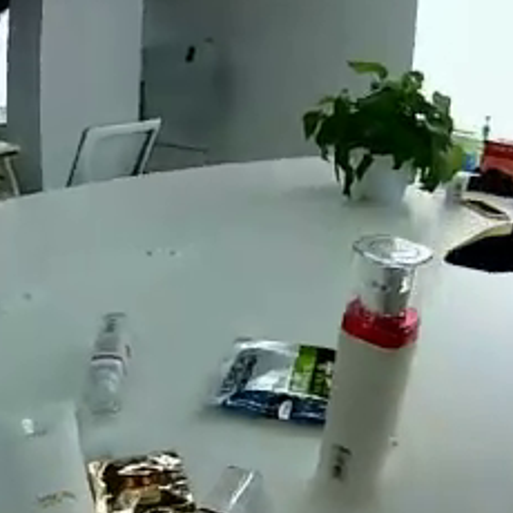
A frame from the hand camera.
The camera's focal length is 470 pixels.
If you edit the photo so the small spray bottle at pixel (105, 366) and the white bottle at pixel (369, 391) trade places, would the small spray bottle at pixel (105, 366) then be on the right or left of the white bottle at pixel (369, 391)?
Answer: Right.
If I tell someone to run a cable straight from the camera to one object, which needs more cable, the potted plant at pixel (386, 123) or the green-black sachet at pixel (279, 378)?
Answer: The potted plant.
Would pulling the green-black sachet at pixel (279, 378) toward the gold sachet at pixel (134, 491) mean dragging it to the left in the image?
Answer: Yes.
Seen from the camera, in which direction would pushing the green-black sachet at pixel (279, 378) sideways never bring it nearer to the potted plant at pixel (386, 123): right or left?
Answer: Left.
If the wrist rolled 180 degrees so the camera is upside down, would the small spray bottle at pixel (105, 366) show up to the right or left of the potted plant at pixel (386, 123)?
Answer: Right.
Which of the white bottle at pixel (369, 391) or the potted plant at pixel (386, 123) would a wiper moving downward from the image's top border reach sooner?
Answer: The potted plant.
